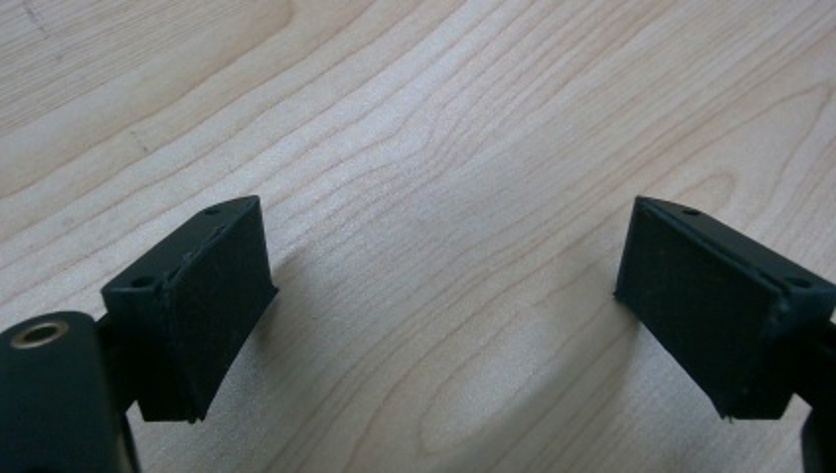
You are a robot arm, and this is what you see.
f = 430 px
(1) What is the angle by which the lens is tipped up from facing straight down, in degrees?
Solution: 23 deg
